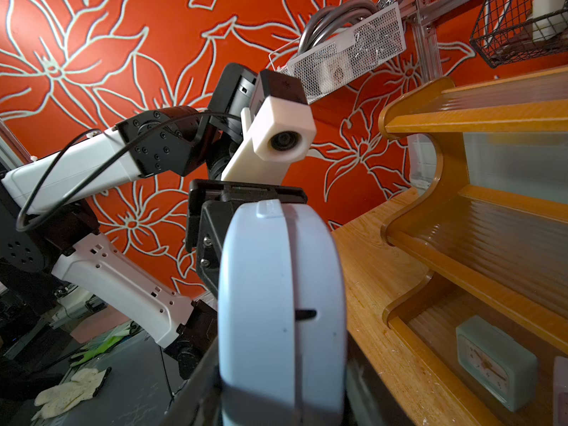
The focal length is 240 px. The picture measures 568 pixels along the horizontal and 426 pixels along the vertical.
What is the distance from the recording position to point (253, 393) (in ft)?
0.224

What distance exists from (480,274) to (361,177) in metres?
0.541

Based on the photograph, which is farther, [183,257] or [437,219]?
[183,257]

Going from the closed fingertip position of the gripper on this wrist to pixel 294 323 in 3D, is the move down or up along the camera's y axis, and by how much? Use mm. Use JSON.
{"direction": "up", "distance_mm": 19}

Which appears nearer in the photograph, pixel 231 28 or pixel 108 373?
pixel 231 28

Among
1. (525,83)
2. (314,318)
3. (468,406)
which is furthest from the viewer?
(468,406)

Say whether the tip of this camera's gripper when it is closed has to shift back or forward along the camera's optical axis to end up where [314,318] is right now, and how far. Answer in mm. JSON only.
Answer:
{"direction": "back", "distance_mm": 25}

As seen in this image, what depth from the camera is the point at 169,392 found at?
49.0cm

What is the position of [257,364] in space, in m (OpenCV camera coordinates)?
(-0.007, 0.040, 0.068)

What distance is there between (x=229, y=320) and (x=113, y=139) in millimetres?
299

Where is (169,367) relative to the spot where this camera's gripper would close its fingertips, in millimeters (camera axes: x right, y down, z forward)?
(-263, 280, 454)

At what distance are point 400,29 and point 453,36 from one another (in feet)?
0.688

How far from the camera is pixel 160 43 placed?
54.3cm

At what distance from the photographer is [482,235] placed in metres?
0.272

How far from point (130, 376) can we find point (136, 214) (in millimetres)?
371

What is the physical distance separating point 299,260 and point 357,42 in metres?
0.536

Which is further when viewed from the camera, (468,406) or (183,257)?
(183,257)

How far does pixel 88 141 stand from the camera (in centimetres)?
28.3

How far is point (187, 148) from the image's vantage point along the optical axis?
262 mm

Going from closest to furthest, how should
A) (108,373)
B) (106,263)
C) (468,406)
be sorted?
(468,406) < (106,263) < (108,373)

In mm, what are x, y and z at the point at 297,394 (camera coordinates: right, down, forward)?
(4, 49, 70)

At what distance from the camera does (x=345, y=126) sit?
685mm

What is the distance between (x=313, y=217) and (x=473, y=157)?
419mm

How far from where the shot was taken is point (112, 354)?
2.287 ft

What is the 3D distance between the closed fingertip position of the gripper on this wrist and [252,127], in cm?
13.1

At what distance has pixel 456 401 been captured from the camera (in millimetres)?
281

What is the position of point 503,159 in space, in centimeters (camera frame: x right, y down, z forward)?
(31.3, -7.1, 33.8)
